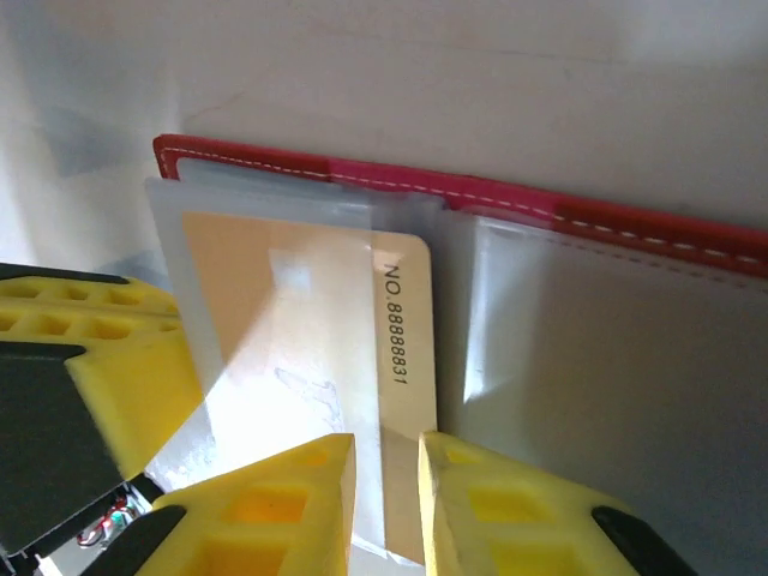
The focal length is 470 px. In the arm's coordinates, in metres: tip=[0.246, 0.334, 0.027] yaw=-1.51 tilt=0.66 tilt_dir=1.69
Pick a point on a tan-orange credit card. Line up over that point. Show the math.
Tan-orange credit card: pixel (299, 312)
Where the gripper would land: (402, 442)
Offset right in the picture ~ -0.023 m
Offset up in the picture ~ 0.024 m
Picture right, in the arm's axes = (cos(yaw), sin(yaw)) = (cos(-1.51), sin(-1.51)) = (0.061, -0.998)
Picture up, in the arm's axes = (-sin(yaw), cos(yaw)) = (0.998, 0.061)
Move = offset right * picture right + offset up * picture up = -0.023 * (0.061, -0.998) + 0.024 * (0.998, 0.061) = (0.023, 0.024) m
New position = tip + move = (0.246, 0.334) + (0.023, 0.024) = (0.269, 0.358) m
Length of the move = sqrt(0.023**2 + 0.024**2) = 0.033 m
Lined up before the move (within 0.02 m)? 0.033 >= 0.02, so no
